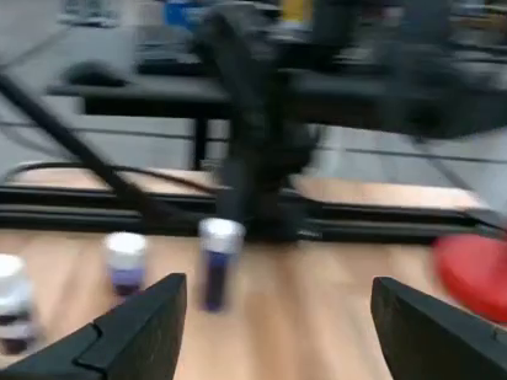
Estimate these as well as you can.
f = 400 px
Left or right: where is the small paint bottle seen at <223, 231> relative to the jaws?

Left.

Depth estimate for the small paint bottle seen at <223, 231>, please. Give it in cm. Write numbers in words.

Thirty-seven centimetres.

